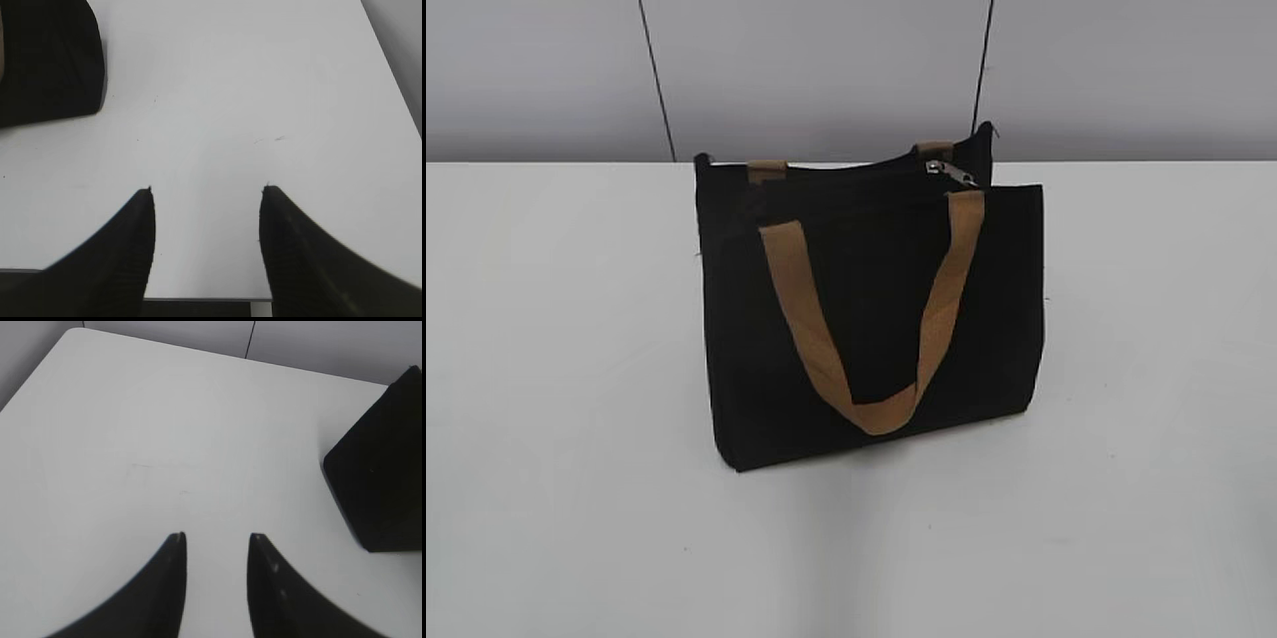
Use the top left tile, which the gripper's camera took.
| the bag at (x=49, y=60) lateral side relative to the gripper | left |
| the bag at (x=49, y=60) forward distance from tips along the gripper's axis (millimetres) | 262 |
